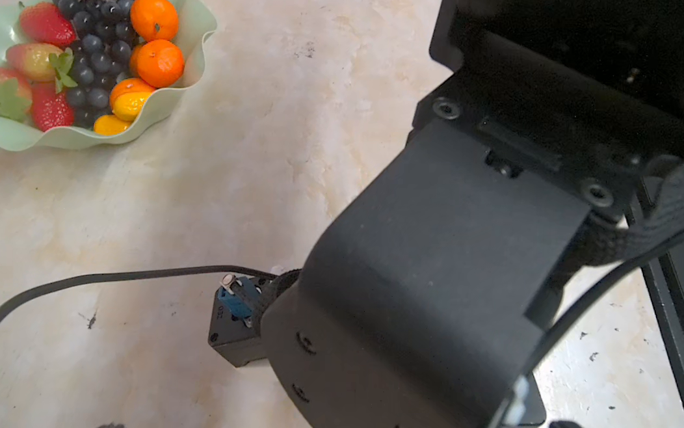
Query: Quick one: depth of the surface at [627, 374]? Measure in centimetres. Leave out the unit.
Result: 30.4
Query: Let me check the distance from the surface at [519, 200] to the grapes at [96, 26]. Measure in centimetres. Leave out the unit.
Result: 45.0
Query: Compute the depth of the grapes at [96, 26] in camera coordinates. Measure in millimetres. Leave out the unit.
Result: 407
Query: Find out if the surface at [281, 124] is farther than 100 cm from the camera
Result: no
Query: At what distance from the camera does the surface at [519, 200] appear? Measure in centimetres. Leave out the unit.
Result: 8.9
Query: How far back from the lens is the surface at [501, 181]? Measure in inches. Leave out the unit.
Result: 3.6
